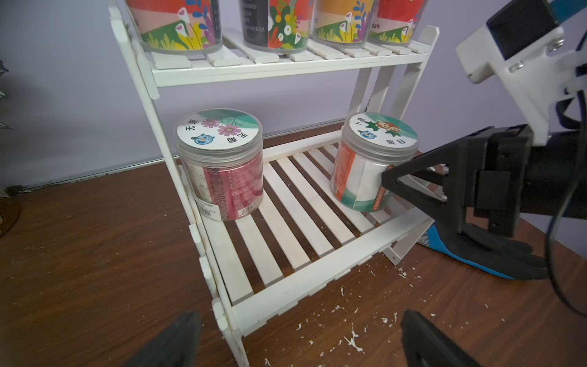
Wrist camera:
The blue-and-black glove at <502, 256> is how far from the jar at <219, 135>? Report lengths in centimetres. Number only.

52.0

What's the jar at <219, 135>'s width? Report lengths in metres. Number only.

0.074

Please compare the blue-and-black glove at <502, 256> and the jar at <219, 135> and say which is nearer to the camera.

jar

